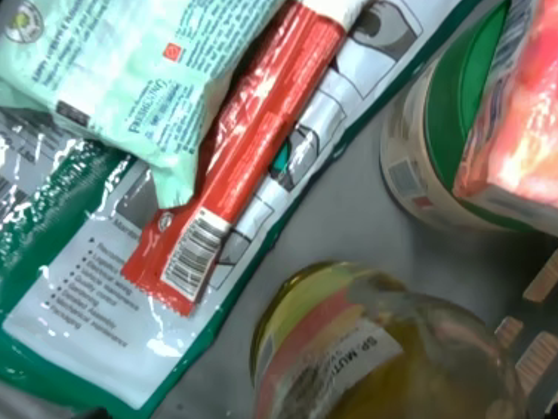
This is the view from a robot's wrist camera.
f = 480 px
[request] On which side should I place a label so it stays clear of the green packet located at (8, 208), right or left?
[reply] right
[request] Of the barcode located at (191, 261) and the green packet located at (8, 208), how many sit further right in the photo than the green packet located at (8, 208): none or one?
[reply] one
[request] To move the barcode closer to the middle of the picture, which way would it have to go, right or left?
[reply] right
